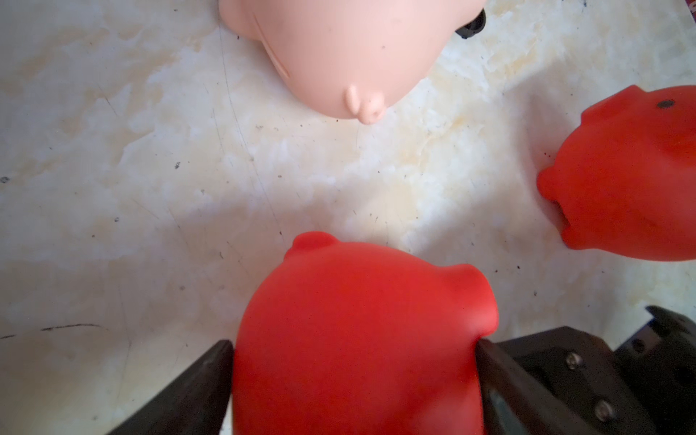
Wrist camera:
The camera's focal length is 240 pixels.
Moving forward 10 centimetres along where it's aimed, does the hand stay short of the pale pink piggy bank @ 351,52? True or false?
false
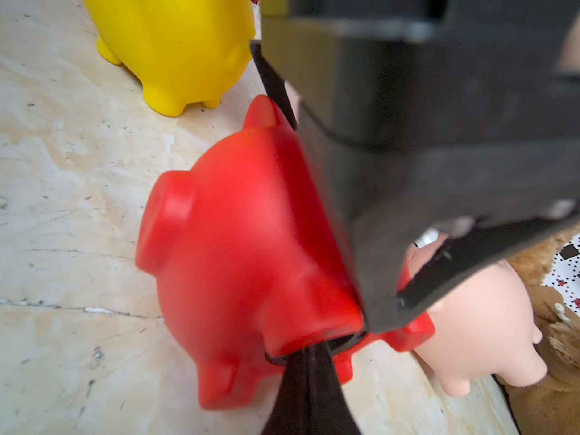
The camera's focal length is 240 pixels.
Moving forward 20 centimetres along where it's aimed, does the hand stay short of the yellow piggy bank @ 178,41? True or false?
false
